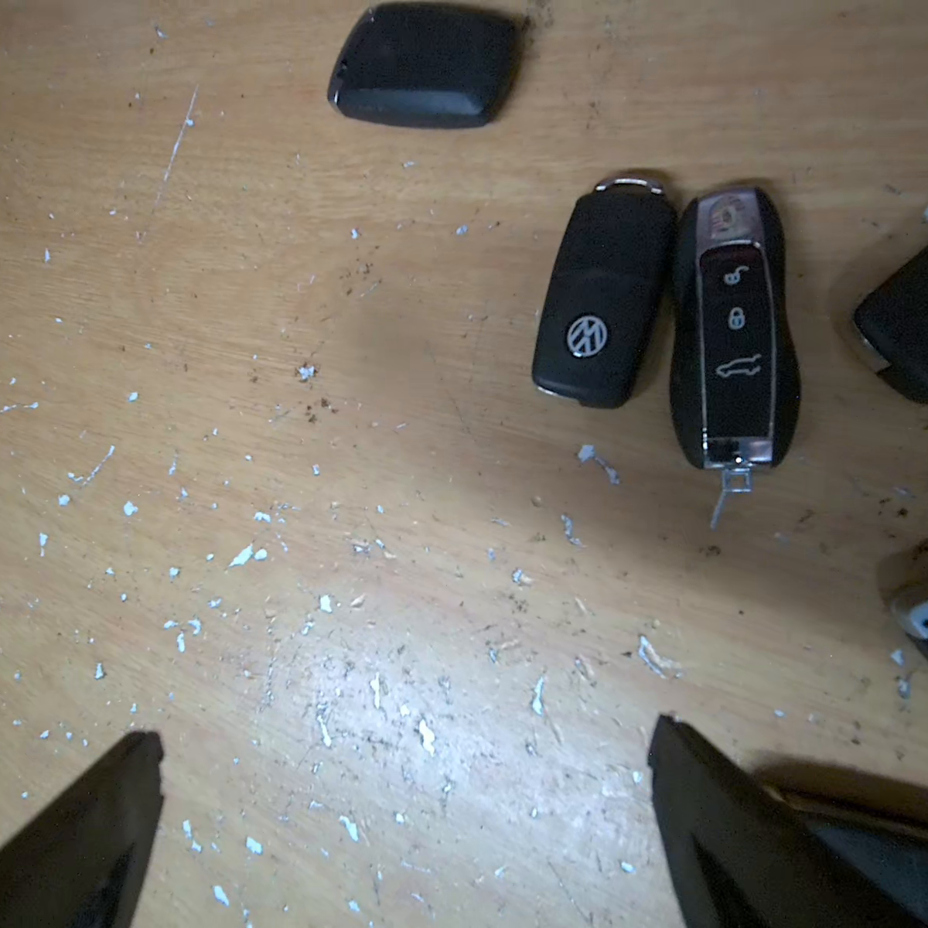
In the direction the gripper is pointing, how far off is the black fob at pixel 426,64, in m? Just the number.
0.17
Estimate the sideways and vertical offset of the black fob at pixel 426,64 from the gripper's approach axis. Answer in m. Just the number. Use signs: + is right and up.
(0.01, 0.12)
